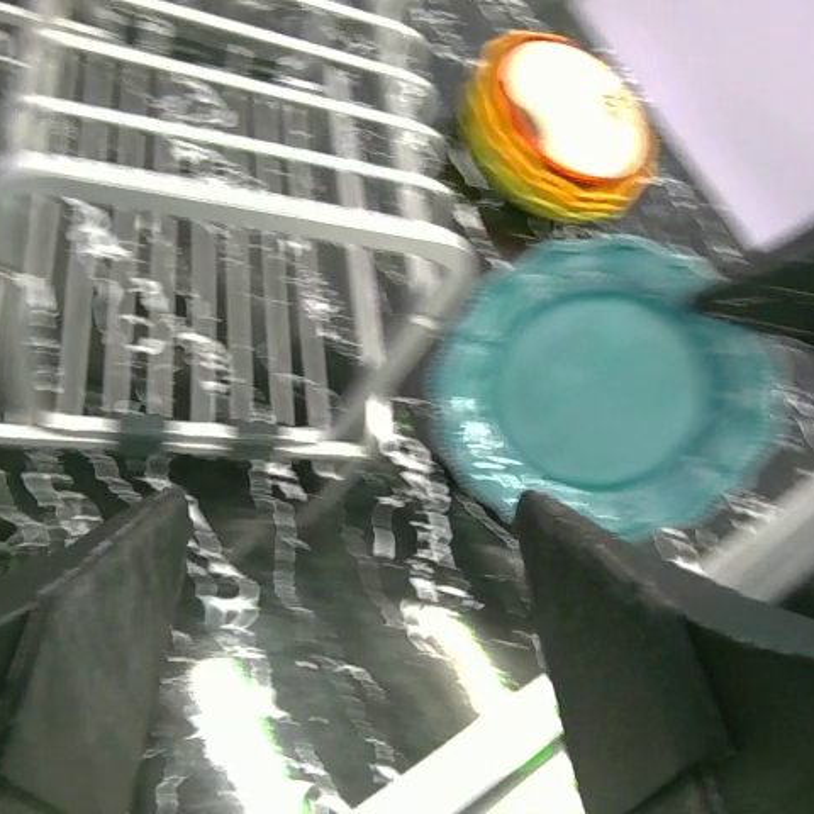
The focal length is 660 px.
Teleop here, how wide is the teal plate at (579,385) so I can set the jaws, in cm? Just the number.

17.4

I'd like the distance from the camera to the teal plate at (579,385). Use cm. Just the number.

40.5

